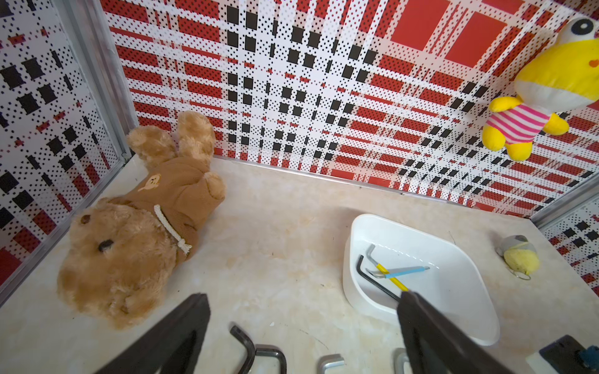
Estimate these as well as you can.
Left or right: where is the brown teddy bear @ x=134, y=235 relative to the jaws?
Left.
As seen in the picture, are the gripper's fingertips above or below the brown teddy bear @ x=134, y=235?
Below.
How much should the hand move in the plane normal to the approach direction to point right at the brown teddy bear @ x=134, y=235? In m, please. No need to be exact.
0.20 m left, 0.07 m down.
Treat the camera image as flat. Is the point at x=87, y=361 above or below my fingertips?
Below.
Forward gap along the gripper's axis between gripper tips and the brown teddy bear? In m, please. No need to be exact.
About 0.13 m.
